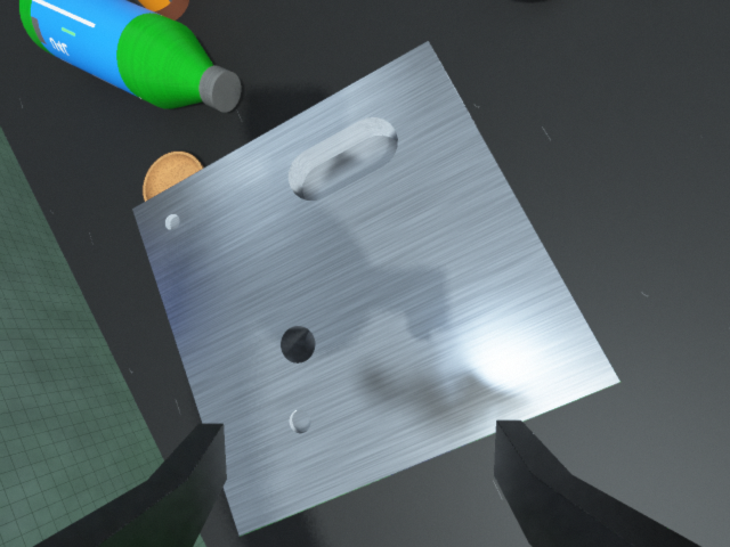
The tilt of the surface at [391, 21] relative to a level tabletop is 0°.
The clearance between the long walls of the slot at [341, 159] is 32 mm.
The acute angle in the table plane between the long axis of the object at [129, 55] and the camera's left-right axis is 29°.
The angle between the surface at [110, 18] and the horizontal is 9°.
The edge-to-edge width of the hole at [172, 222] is 10 mm.
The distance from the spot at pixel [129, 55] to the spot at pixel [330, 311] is 246 mm.
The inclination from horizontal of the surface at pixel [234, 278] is 0°.
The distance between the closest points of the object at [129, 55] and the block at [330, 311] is 67 mm.
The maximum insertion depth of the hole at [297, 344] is 38 mm.
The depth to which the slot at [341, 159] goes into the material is 23 mm.
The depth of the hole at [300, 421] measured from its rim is 4 mm.
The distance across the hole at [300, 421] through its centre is 12 mm.
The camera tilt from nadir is 15°.
